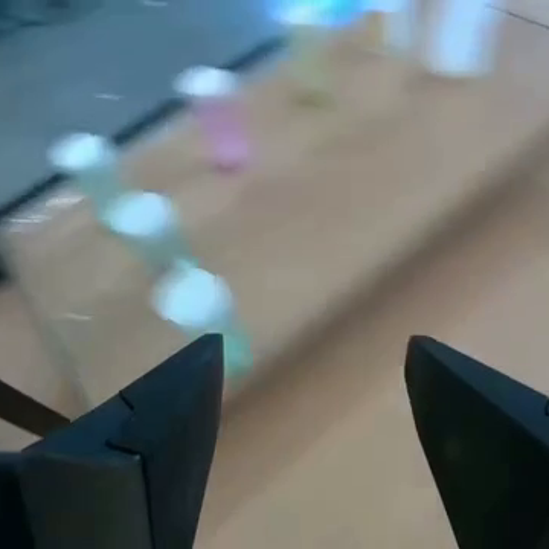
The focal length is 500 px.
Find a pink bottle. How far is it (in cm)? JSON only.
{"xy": [206, 84], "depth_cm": 28.6}
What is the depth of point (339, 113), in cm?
34.2
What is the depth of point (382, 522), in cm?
24.0
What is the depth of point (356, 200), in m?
0.298
